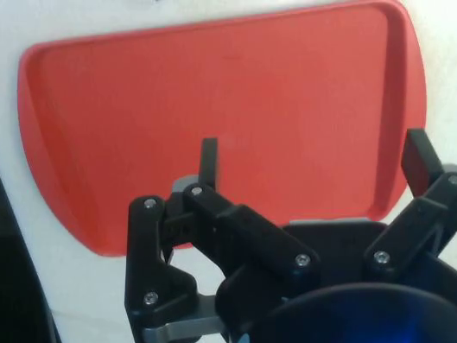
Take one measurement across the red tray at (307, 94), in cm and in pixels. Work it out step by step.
True size ~ 39.2 cm
Opposite edges: (26, 156), (425, 103)
Size in the image = sqrt((425 - 26)**2 + (156 - 103)**2) = 403 px
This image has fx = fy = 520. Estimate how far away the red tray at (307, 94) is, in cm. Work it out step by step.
Distance from the camera = focal length * true size / size in the image = 520 * 39.2 / 403 = 50.6 cm
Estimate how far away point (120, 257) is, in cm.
64.8
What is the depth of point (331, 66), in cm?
50.4
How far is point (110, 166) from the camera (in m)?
0.558
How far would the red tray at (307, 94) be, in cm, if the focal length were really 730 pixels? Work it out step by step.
Distance from the camera = focal length * true size / size in the image = 730 * 39.2 / 403 = 71.0 cm
